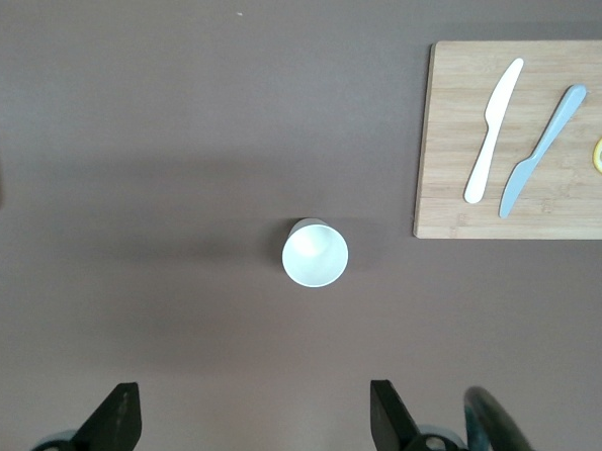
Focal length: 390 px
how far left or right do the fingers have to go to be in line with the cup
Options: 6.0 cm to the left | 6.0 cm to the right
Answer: 6.0 cm to the right
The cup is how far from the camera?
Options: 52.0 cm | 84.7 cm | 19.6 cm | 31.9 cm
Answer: 52.0 cm
